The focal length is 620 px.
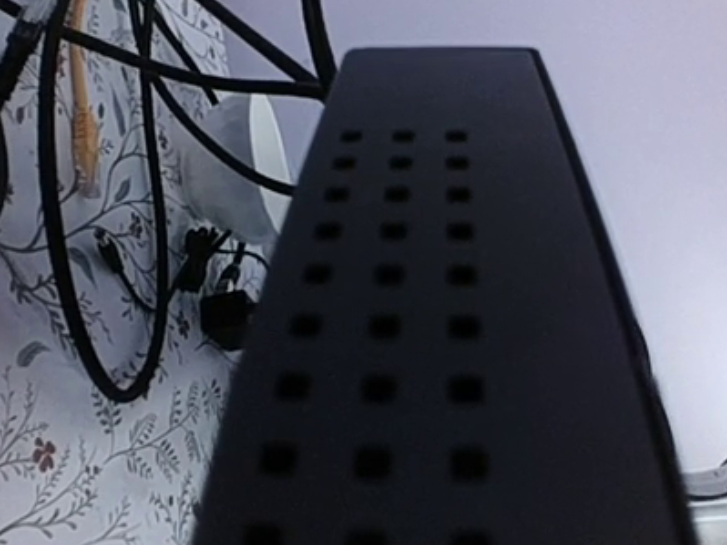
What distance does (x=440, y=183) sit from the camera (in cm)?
6.1

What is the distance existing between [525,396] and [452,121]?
0.128 ft

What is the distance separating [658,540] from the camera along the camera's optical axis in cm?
3.2

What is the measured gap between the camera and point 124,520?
0.258 m

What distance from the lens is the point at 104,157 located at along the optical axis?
0.317 m

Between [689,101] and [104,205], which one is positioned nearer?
[104,205]

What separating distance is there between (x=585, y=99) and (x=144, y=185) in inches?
20.55

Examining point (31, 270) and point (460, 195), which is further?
point (31, 270)

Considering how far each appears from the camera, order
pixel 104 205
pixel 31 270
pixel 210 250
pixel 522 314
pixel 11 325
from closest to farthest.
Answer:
pixel 522 314, pixel 11 325, pixel 31 270, pixel 104 205, pixel 210 250

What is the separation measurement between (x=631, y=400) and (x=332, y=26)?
70.5 centimetres

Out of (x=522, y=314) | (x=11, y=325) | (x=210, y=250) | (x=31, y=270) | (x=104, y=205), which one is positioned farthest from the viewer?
(x=210, y=250)

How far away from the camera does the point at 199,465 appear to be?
1.177ft

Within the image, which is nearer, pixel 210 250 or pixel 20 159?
pixel 20 159

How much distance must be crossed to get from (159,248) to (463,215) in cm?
33.8

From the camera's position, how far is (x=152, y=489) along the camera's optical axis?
0.959ft

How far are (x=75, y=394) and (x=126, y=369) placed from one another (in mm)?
53

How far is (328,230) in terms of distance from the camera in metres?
0.057

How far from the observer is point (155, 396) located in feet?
1.073

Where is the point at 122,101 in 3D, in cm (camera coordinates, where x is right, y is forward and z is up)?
(-14.7, 34.8, 10.1)

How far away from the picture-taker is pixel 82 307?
0.269 metres

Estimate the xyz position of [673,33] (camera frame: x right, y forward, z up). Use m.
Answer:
(0.377, 0.657, 0.294)

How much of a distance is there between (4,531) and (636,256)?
69.1 cm

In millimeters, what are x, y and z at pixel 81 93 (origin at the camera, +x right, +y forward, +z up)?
(-145, 286, 88)
